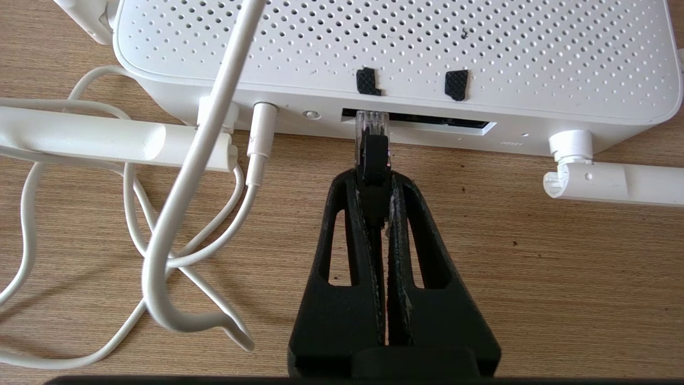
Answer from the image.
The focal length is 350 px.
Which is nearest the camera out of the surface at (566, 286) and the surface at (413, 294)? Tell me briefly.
The surface at (413, 294), I think.
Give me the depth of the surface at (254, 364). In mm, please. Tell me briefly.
About 122 mm.
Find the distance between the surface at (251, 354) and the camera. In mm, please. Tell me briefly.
Roughly 124 mm.
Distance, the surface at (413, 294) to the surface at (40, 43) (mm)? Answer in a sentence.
I'd say 179 mm.
